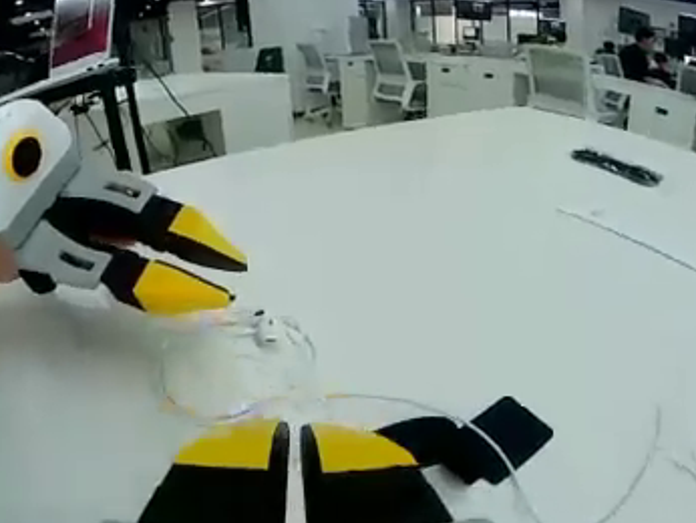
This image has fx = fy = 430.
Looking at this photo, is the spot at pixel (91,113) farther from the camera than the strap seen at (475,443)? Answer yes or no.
yes

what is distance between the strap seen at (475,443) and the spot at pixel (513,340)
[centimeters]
8.6 cm

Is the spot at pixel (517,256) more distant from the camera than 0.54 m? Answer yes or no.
no

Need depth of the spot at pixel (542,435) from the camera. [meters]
0.176 m

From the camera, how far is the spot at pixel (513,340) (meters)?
0.240 m

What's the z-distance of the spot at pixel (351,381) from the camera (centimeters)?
22.0 cm

